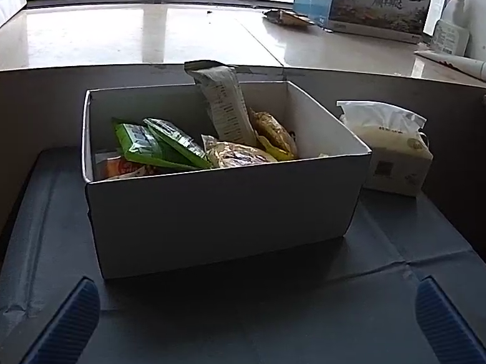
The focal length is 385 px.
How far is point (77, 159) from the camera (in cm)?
52.1
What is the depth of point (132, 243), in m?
0.34
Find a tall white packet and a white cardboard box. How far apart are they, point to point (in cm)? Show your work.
Tall white packet: at (227, 105), depth ≈ 47.2 cm
White cardboard box: at (224, 215), depth ≈ 36.3 cm
Offset across the image ≈ 12.2 cm
Depth offset = 47.2 - 36.3 = 10.9 cm
Total distance = √(offset across the image² + depth offset²) = √(12.2² + 10.9²) = 16.4 cm
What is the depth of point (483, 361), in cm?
6.9
